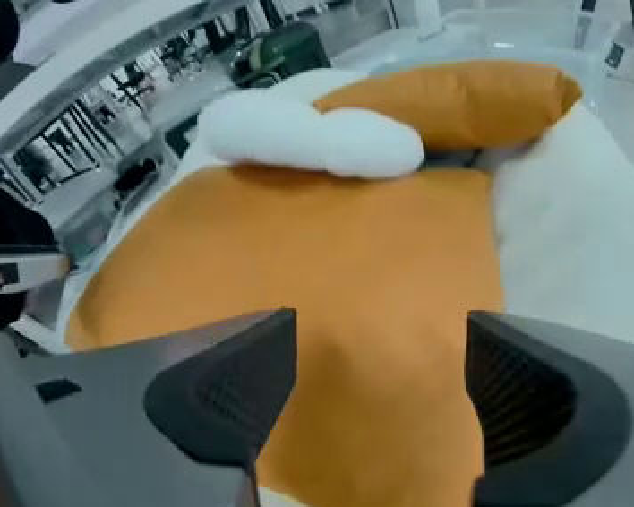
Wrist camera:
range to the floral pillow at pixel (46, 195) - No floral pillow visible.
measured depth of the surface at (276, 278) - 27 centimeters.
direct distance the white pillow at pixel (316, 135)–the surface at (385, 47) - 108 centimeters.
